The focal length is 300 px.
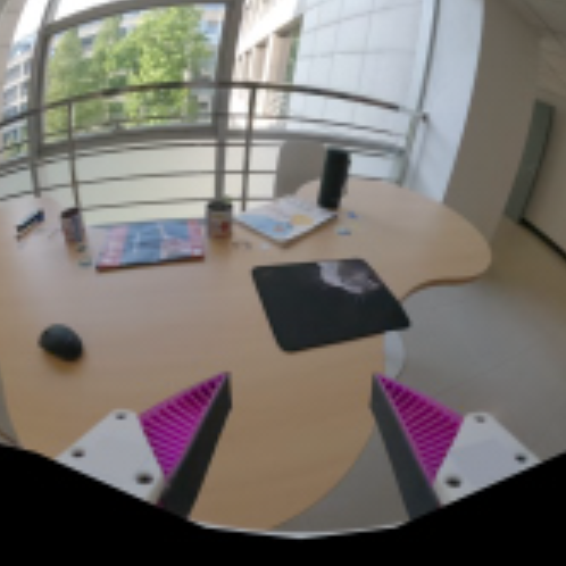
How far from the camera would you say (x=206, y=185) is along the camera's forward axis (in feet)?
6.68

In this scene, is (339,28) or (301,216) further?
(339,28)

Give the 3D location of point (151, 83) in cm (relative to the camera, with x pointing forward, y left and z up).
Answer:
(143.7, 86.2, 124.5)

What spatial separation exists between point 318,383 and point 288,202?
67.9 cm

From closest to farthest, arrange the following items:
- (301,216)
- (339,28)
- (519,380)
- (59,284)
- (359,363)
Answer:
1. (359,363)
2. (59,284)
3. (301,216)
4. (519,380)
5. (339,28)

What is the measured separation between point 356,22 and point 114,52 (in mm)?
2084

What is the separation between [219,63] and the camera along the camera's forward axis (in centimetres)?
149.7

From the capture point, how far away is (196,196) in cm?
206.4

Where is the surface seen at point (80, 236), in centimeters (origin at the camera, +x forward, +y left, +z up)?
(68.6, 57.3, 12.0)

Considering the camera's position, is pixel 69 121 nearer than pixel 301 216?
No

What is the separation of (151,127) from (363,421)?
204.6 centimetres

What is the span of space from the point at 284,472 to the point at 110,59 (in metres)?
2.24

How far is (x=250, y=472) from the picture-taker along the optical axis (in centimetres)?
33.0

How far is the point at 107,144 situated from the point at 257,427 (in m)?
2.08

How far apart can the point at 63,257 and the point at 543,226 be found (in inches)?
210.63

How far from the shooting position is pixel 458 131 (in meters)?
1.66

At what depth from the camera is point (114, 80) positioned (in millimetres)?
1357

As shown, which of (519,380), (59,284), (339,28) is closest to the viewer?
(59,284)

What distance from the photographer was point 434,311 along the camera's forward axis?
5.879 ft

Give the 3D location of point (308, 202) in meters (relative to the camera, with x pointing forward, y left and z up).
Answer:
(1.007, -0.087, 0.277)

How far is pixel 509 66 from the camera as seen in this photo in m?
1.29

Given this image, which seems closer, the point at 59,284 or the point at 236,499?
the point at 236,499

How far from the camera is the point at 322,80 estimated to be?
2.12 metres
